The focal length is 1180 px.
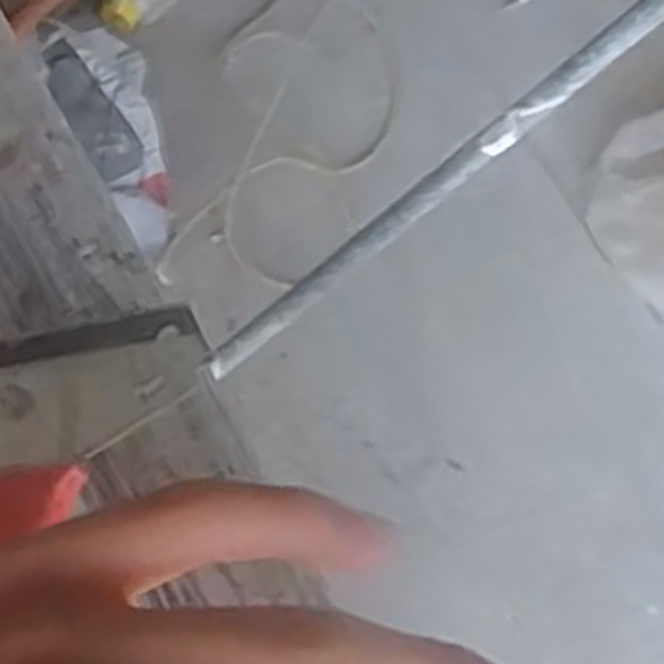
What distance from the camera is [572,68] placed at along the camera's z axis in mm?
885

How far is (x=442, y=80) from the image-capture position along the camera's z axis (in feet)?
5.330

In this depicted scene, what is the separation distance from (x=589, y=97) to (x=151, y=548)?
1493mm

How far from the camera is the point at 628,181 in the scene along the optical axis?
150.0 cm

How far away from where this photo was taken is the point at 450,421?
1476mm

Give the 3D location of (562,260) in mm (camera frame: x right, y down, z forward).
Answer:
(290, -92, 1542)

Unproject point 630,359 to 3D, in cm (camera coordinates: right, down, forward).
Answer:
(36.4, 3.2, 150.5)

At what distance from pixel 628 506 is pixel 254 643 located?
4.305 feet

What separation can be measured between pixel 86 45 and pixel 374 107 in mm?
394

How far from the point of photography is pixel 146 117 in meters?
1.412

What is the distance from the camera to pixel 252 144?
1.458 metres

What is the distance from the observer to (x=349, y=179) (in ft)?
4.994

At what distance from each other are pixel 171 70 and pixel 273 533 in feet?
4.848

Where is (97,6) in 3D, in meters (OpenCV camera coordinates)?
(-0.308, -0.428, 1.524)

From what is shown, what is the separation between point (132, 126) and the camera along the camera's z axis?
1.405 meters

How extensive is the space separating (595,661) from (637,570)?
0.119 m

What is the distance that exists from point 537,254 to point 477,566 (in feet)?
1.333

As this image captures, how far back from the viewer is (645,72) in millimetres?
1652
